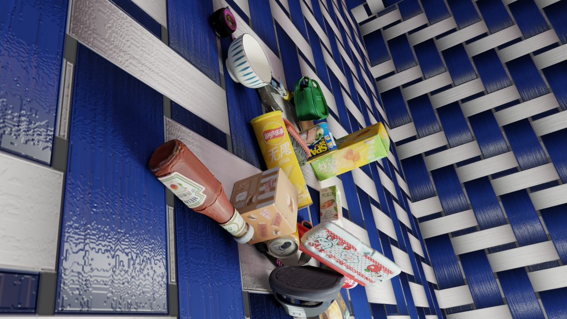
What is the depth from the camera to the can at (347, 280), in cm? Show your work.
Opposite edges: (320, 266), (356, 285)
Real span parallel to the image plane ~ 9.9 cm
Span in the image = sqrt((356 - 320)**2 + (285 - 266)**2) = 41 px
Focal length ~ 410 px
Depth = focal length * real span / span in the image = 410 * 9.9 / 41 = 99.0 cm
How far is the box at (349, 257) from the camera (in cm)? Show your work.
Opposite edges: (297, 224), (392, 277)
Real span parallel to the image plane ~ 21.0 cm
Span in the image = sqrt((392 - 297)**2 + (277 - 224)**2) = 109 px
Depth = focal length * real span / span in the image = 410 * 21.0 / 109 = 79.0 cm
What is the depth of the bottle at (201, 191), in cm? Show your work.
Opposite edges: (158, 147), (247, 241)
Real span parallel to the image plane ~ 19.2 cm
Span in the image = sqrt((247 - 158)**2 + (241 - 147)**2) = 129 px
Depth = focal length * real span / span in the image = 410 * 19.2 / 129 = 61.0 cm
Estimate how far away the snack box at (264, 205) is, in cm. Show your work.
Opposite edges: (255, 174), (277, 237)
Real span parallel to the image plane ~ 11.7 cm
Span in the image = sqrt((277 - 255)**2 + (237 - 174)**2) = 67 px
Depth = focal length * real span / span in the image = 410 * 11.7 / 67 = 71.6 cm
